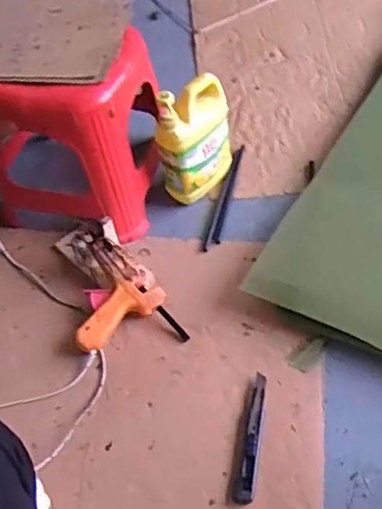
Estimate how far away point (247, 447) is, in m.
0.831
